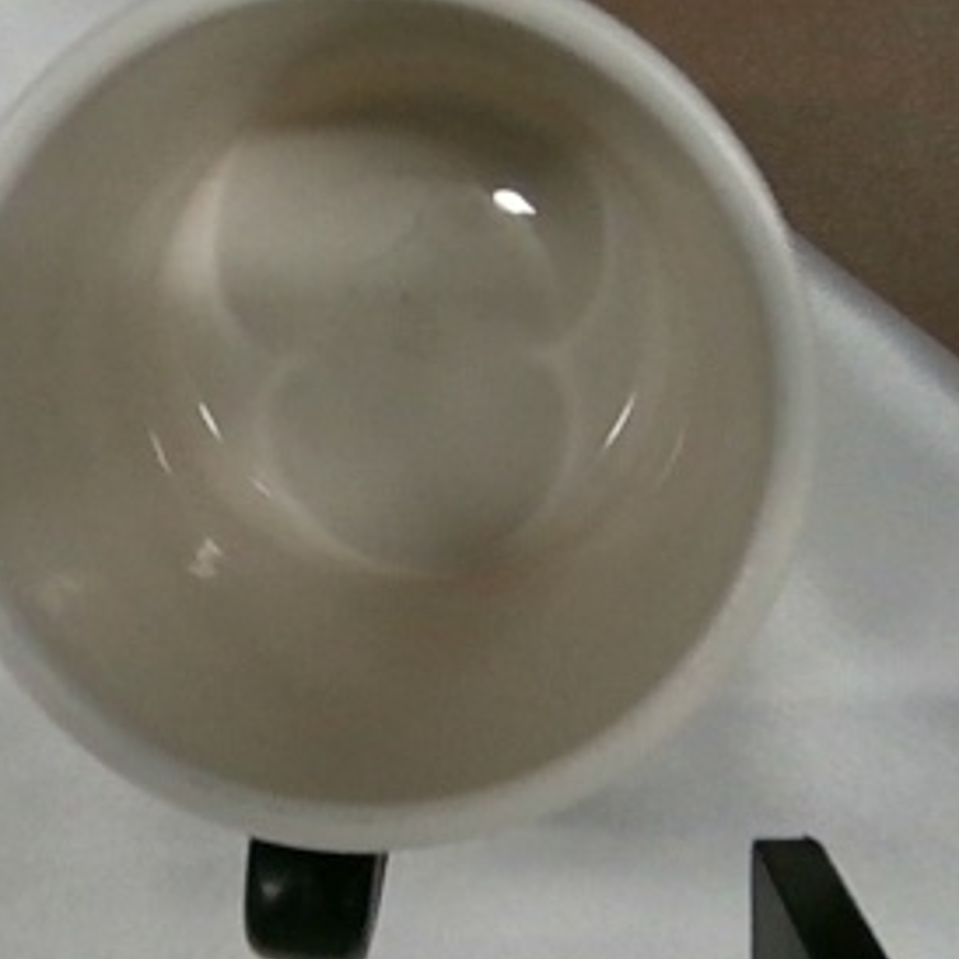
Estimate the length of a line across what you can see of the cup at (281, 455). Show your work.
True size ≈ 13.9 cm
Edge pixels: (4, 654), (730, 135)
Size in the image = √((730 − 4)² + (654 − 135)²) = 892 px
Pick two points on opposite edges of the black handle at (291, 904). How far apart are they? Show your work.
True size ≈ 2.2 cm
Edge pixels: (246, 899), (375, 914)
Size in the image = √((375 − 246)² + (914 − 899)²) = 130 px
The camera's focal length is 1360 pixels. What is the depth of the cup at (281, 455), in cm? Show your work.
Depth = focal length × true size / size in the image = 1360 × 13.9 / 892 = 21.2 cm
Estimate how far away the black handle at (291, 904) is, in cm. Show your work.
Depth = focal length × true size / size in the image = 1360 × 2.2 / 130 = 23.0 cm
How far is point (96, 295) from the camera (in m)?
0.214
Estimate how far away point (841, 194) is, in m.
0.219
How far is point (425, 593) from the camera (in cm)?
22.7
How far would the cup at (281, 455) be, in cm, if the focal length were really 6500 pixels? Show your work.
Depth = focal length × true size / size in the image = 6500 × 13.9 / 892 = 101.3 cm
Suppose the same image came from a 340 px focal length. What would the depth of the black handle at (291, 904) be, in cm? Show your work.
Depth = focal length × true size / size in the image = 340 × 2.2 / 130 = 5.8 cm
